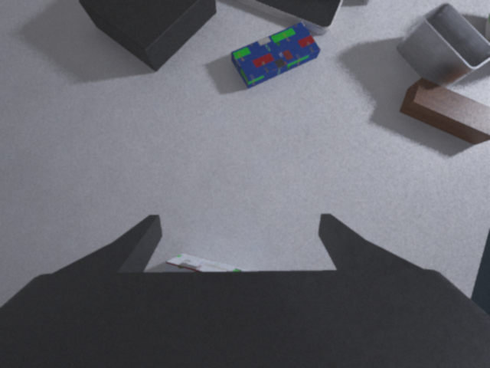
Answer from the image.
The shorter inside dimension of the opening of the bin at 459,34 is 3.2 centimetres.
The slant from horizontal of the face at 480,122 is 0°.
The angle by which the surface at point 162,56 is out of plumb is 0°.
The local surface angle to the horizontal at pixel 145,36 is 0°.
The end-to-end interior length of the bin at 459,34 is 6.5 centimetres.
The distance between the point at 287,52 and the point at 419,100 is 13.2 centimetres.
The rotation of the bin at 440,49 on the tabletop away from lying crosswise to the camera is 56°.
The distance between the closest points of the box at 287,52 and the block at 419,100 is 9.9 centimetres.
